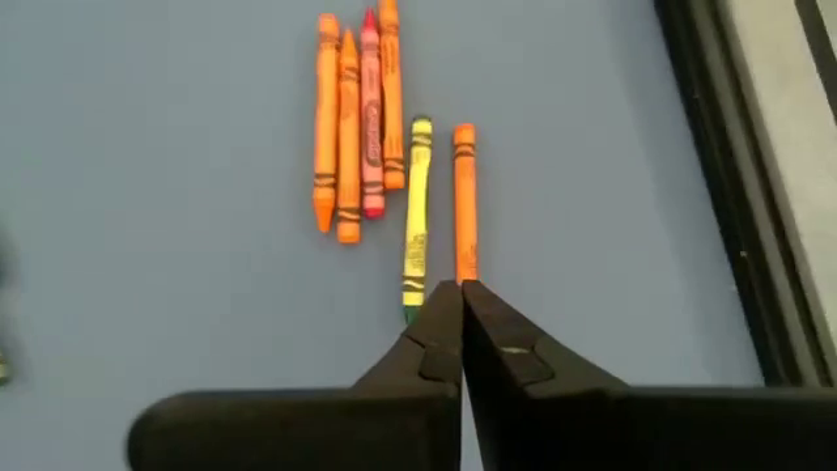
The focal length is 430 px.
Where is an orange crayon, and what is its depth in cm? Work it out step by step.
Location: (349, 72)
Edges: (349, 29), (349, 242)
Span in pixels = 242 - 29 = 213 px
Actual span ≈ 9.2 cm
Distance = focal length * actual span / span in pixels = 430 * 9.2 / 213 = 18.6 cm
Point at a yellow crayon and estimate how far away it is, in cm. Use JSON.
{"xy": [423, 126], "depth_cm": 18.3}
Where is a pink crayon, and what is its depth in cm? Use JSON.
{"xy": [370, 39], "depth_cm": 18.2}
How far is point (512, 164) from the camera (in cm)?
19.0
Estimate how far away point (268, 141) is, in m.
0.179
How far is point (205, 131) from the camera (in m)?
0.177
